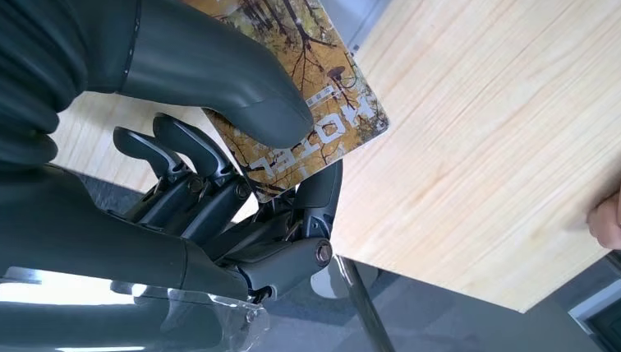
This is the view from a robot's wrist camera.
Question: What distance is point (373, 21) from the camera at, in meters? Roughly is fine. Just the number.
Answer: 0.17

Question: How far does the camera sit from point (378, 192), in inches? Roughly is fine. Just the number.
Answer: 10

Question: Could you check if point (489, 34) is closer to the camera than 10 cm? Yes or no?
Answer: No

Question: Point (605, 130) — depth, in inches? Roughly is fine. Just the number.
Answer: 11

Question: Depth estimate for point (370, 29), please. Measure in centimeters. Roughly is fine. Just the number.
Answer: 17

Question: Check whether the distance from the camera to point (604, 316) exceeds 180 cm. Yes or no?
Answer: Yes

